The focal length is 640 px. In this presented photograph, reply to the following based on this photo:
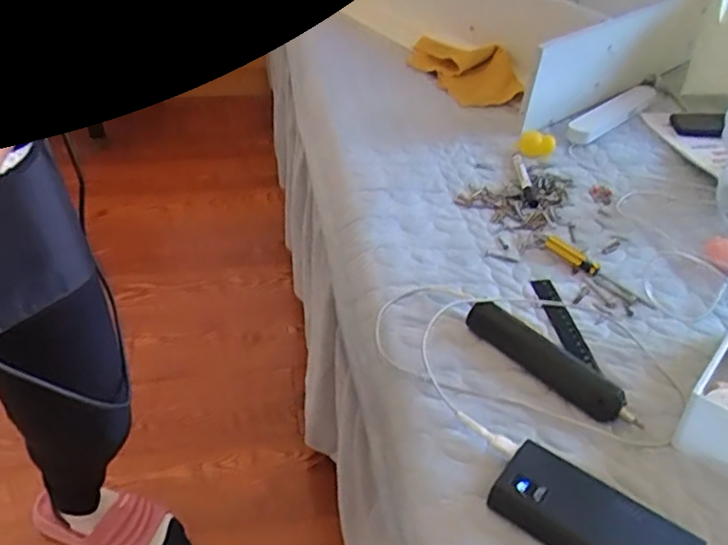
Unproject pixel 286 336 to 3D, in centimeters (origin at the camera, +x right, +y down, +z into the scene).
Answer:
(-14.8, 12.2, 123.1)

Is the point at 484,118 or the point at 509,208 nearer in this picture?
the point at 509,208

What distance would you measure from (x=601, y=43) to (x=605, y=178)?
0.272 m

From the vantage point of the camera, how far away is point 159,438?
1025 mm

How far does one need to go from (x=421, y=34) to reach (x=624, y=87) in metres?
0.377

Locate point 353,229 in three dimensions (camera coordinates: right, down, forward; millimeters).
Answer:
(-13, -53, 787)

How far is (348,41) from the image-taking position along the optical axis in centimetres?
119.9

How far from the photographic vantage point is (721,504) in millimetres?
502

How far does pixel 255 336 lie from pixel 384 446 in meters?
0.697

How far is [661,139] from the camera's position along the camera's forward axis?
40.75 inches

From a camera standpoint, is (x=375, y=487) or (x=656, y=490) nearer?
(x=656, y=490)

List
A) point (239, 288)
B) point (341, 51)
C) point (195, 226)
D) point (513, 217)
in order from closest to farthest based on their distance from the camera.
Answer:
point (513, 217), point (341, 51), point (239, 288), point (195, 226)

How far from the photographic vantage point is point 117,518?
0.889 m

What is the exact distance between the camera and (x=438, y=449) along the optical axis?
538 millimetres

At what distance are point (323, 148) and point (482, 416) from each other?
0.505m

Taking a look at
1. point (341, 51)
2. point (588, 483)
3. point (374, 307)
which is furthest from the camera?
point (341, 51)

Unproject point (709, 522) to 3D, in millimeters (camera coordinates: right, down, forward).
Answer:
(261, 189, 487)

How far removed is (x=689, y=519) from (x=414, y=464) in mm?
211

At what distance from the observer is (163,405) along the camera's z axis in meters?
1.080

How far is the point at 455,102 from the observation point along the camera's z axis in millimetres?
1058

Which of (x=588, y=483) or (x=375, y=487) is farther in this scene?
(x=375, y=487)

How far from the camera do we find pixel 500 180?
34.98 inches

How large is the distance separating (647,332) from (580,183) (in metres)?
0.309
